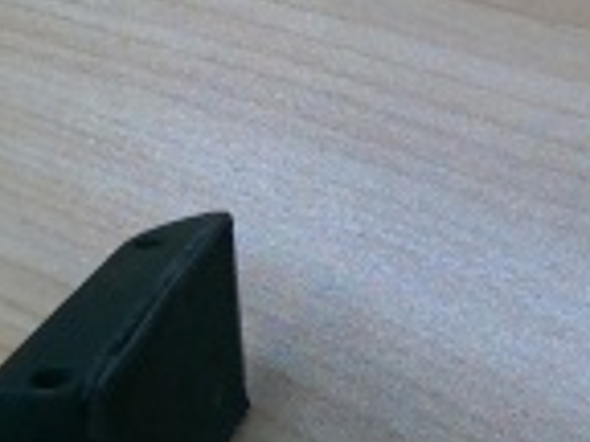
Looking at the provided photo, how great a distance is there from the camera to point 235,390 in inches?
4.14

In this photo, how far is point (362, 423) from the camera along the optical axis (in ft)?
0.34

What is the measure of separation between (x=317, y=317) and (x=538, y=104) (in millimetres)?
43

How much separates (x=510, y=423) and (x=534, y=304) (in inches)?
0.61

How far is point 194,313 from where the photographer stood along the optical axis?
85 mm

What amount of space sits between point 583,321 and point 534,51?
0.141 ft

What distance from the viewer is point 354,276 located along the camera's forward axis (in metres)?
0.11

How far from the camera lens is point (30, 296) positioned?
0.12m

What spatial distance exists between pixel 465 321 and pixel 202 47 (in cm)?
5.8

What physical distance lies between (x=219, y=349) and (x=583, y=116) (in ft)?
0.20

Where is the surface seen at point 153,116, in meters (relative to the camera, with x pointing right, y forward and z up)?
(-0.019, 0.131, 0.015)

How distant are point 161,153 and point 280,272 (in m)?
0.03

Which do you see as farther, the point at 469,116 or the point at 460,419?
the point at 469,116

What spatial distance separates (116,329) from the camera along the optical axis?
0.07m

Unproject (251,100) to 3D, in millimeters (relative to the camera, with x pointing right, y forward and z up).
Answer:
(-5, 130, 17)

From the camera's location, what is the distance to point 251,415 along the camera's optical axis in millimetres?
107

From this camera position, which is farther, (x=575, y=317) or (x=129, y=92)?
(x=129, y=92)

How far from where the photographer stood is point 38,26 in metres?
0.14

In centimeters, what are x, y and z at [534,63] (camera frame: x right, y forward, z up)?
(3.5, 12.5, 2.3)

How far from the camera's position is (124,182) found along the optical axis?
126 millimetres
